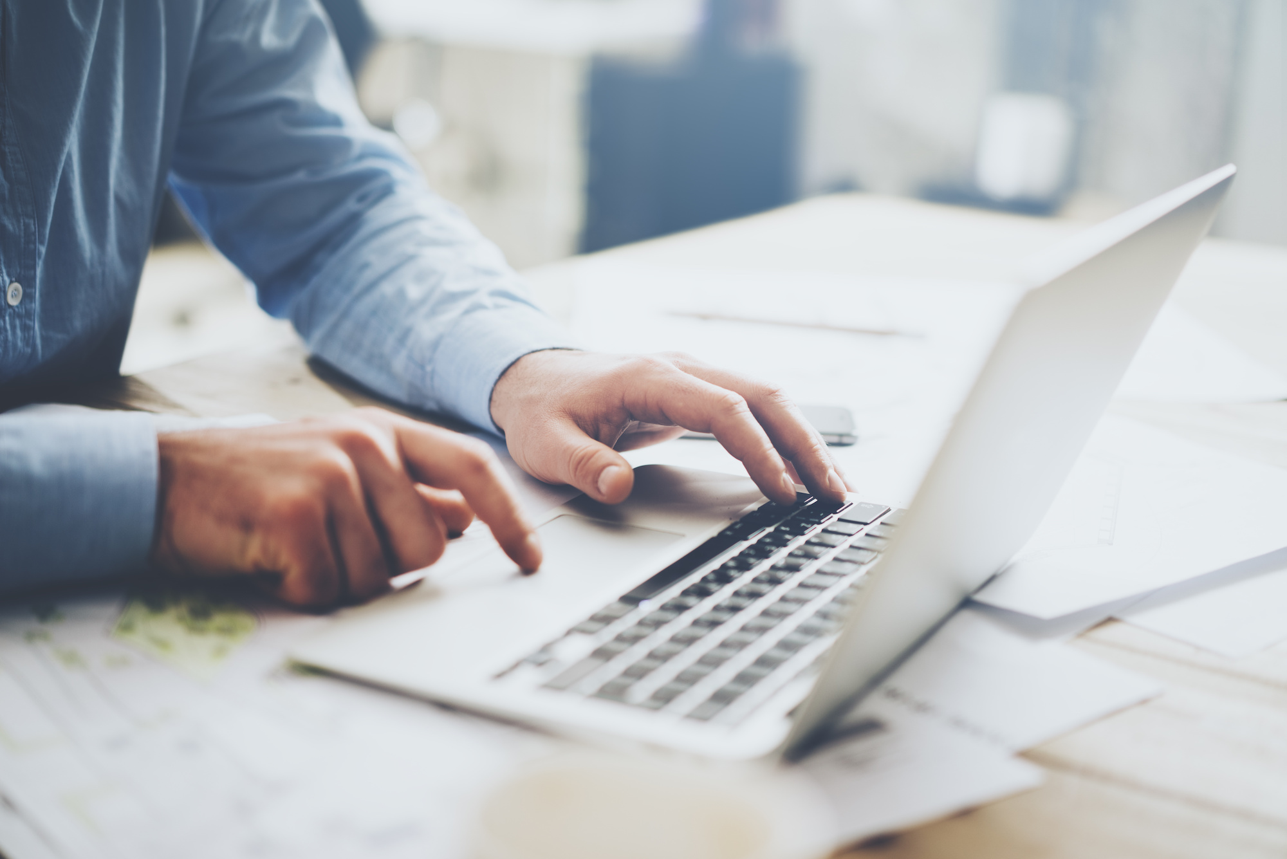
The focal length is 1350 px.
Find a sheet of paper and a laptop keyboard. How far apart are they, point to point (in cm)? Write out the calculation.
Sheet of paper: pixel (1008, 684), depth ≈ 54.1 cm
Laptop keyboard: pixel (724, 614), depth ≈ 54.9 cm
Offset across the image ≈ 11.6 cm
Depth offset = 54.9 − 54.1 = 0.8 cm
Total distance = √(offset across the image² + depth offset²) = √(11.6² + 0.8²) = 11.6 cm
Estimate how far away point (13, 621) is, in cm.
55.5
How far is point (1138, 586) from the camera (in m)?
0.633
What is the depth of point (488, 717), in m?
0.498
